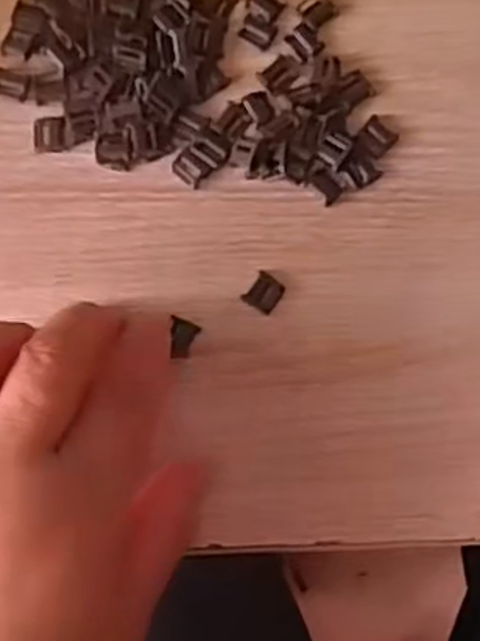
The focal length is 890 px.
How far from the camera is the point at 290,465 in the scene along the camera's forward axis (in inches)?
12.01

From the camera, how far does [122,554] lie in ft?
0.842

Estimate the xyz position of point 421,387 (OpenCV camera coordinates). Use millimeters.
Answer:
(64, 24, 313)

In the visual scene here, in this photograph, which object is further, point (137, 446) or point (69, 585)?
point (137, 446)

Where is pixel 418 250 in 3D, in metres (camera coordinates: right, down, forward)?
(0.064, -0.024, 0.323)

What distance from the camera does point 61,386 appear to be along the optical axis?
261 mm

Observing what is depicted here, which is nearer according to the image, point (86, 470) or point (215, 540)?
point (86, 470)

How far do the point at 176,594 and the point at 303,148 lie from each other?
24.8 cm

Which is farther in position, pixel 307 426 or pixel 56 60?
pixel 56 60

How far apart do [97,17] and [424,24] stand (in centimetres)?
11.7

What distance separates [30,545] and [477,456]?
156mm

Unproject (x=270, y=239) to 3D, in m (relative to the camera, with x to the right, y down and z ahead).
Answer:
(0.011, -0.027, 0.326)

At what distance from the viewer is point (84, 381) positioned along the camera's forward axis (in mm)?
267

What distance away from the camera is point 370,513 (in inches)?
11.85

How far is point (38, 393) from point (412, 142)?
16.4 centimetres

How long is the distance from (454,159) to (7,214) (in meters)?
0.160

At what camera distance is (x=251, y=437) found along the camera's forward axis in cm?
30.7

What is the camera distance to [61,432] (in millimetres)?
256

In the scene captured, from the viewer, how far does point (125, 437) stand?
26.7cm

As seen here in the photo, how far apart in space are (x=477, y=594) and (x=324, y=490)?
286 millimetres

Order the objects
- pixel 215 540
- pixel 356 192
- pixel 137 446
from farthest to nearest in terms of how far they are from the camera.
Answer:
pixel 356 192
pixel 215 540
pixel 137 446

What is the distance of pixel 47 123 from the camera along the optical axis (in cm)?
33.9

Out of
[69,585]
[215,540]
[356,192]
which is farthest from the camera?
[356,192]
